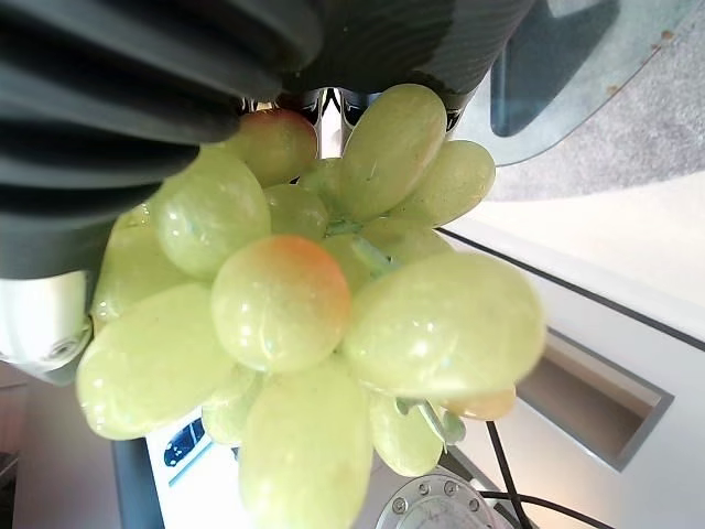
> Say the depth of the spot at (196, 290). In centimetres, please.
The spot at (196, 290) sits about 7.8 centimetres away.
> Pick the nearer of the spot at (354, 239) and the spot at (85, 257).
That would be the spot at (85, 257).
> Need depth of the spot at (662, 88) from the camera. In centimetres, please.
Roughly 74.2 centimetres from the viewpoint.
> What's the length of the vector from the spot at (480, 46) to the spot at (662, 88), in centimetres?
About 101.4 centimetres apart.
